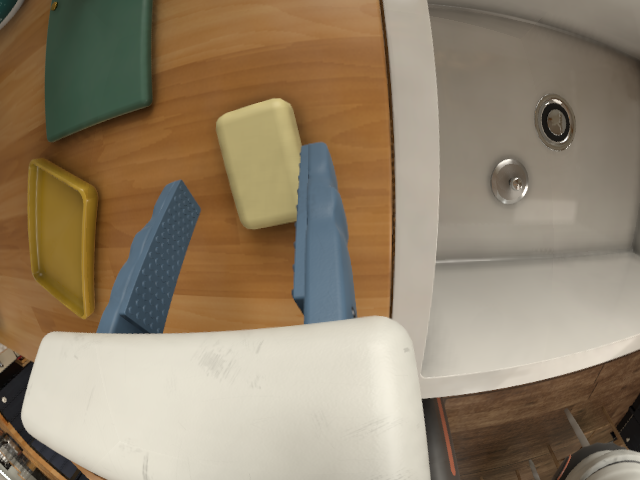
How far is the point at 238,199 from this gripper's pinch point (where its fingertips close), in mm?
49

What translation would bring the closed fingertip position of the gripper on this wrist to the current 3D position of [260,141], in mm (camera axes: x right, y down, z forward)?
(-25, -18, 15)

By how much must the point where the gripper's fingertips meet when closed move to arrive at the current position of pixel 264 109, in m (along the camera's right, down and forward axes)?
(-0.022, -0.034, 0.010)

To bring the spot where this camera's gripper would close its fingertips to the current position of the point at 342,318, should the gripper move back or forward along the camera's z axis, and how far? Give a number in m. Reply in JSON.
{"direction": "back", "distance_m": 0.065}

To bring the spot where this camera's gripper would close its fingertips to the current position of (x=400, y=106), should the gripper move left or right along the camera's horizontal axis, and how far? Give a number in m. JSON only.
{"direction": "right", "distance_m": 0.053}

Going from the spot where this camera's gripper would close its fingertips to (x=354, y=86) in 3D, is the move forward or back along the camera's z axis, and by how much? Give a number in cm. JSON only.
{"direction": "forward", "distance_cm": 2.3}

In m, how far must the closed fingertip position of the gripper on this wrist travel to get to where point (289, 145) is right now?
0.024

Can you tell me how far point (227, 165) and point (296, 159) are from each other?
0.127ft

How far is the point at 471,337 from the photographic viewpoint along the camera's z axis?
0.854ft

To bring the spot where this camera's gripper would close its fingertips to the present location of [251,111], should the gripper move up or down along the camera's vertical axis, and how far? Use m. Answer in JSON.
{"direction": "up", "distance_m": 0.034}

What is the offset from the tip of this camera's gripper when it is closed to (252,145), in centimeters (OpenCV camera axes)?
(-2.9, -1.6, 1.6)

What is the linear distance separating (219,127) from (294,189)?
0.054m

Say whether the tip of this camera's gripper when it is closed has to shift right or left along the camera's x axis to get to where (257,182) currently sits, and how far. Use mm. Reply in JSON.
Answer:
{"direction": "left", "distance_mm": 27}

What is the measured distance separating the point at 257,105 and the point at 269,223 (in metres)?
0.065

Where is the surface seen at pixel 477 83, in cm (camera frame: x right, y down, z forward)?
(21.9, -21.8, 33.4)

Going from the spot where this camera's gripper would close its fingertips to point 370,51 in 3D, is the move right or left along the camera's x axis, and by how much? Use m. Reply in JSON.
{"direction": "right", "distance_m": 0.036}

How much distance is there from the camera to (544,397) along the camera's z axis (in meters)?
1.377

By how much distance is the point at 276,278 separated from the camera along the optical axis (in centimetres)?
20.1

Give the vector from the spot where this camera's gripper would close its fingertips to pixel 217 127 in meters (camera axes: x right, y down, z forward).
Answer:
(-0.050, -0.028, 0.017)

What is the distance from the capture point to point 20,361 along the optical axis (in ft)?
3.719
